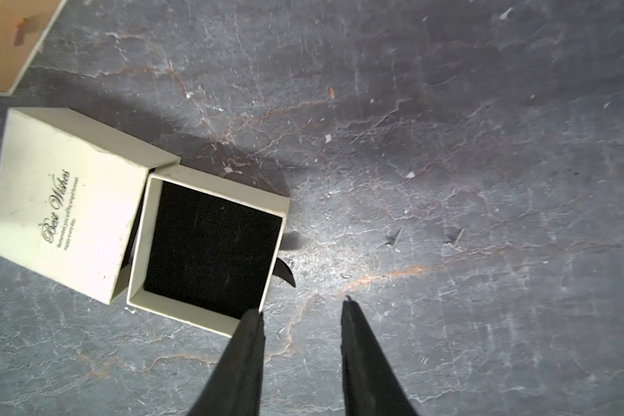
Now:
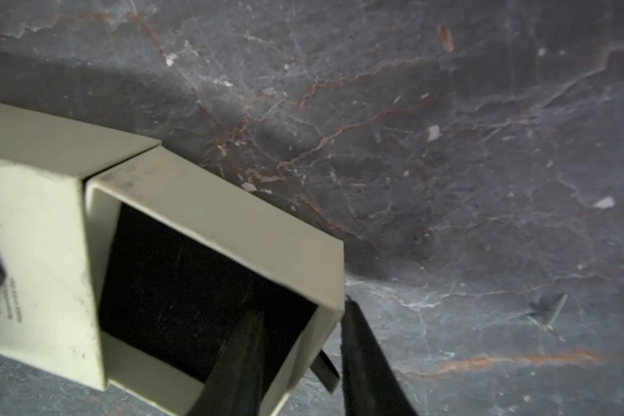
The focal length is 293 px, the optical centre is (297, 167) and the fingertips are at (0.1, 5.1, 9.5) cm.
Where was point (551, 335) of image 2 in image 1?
[399, 256]
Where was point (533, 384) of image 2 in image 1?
[395, 292]
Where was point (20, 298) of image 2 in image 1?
[73, 233]
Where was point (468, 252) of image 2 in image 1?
[351, 206]
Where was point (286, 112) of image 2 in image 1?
[252, 126]
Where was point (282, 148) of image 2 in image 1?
[249, 146]
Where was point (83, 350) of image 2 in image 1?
[106, 273]
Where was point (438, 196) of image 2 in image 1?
[333, 173]
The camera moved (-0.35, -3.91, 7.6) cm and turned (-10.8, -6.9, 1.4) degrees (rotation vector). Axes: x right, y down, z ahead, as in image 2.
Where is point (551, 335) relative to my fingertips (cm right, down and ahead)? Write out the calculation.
Same point in image 1: (399, 256)
Lens distortion: small
With the camera's turn undone = (399, 256) rotated by (10.8, 6.9, -1.4) degrees = (437, 198)
Disparity in y = 198 - 335 = -137 px
Pixels from centre = 198 - 167 = 31 px
Depth = (focal length * move down - pixels from centre * move ahead) / disparity = (293 * (-3.91) - 31 * 7.6) / (-137) = (-1145.63 - 235.6) / (-137) = -1381.23 / (-137) = 10.1 cm
Right of the camera ≈ 8.8 cm
Down from the camera ≈ 5.5 cm
Offset = (right, down, depth) - fingertips = (8.8, 5.5, 10.1) - (0.1, 5.1, 9.5) = (8.7, 0.4, 0.6) cm
Would closing now pinch that exact spot? no
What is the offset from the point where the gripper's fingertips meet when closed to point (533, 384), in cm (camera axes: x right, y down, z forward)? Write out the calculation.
Same point in image 1: (395, 292)
Lens distortion: small
With the camera's turn undone = (395, 292) rotated by (10.8, 6.9, -1.4) degrees = (431, 232)
Disparity in y = 232 - 384 = -152 px
Pixels from centre = 232 - 167 = 65 px
Depth = (focal length * move down - pixels from centre * move ahead) / disparity = (293 * (-3.91) - 65 * 7.6) / (-152) = (-1145.63 - 494) / (-152) = -1639.63 / (-152) = 10.8 cm
Right of the camera ≈ 8.7 cm
Down from the camera ≈ 7.5 cm
Offset = (right, down, depth) - fingertips = (8.7, 7.5, 10.8) - (0.1, 5.1, 9.5) = (8.6, 2.4, 1.3) cm
Would closing now pinch that exact spot? no
